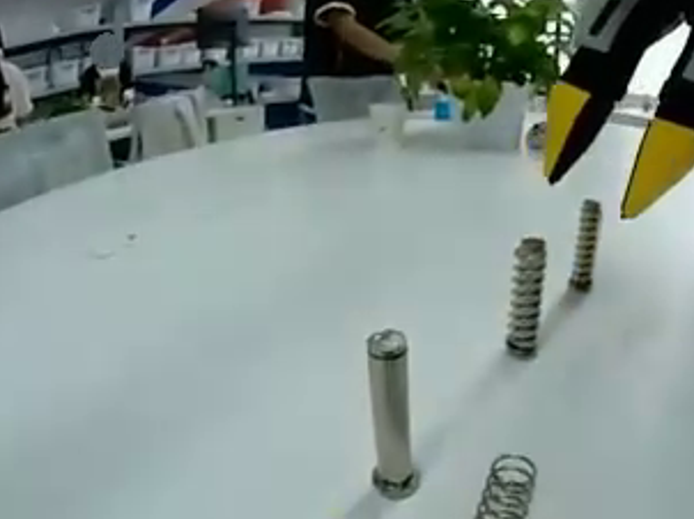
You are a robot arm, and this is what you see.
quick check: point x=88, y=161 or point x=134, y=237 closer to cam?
Depth-wise, of point x=88, y=161 and point x=134, y=237, the nearer is point x=134, y=237.
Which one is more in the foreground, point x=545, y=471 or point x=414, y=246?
From the camera's viewpoint, the closer of point x=545, y=471 and point x=414, y=246 is point x=545, y=471.
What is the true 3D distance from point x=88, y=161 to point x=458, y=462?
Point x=88, y=161 and point x=458, y=462 are 112.5 centimetres apart.
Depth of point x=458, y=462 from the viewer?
Seen from the camera, point x=458, y=462 lies at a depth of 16.1 centimetres.
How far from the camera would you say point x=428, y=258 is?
Point x=428, y=258 is at a depth of 35.3 centimetres.
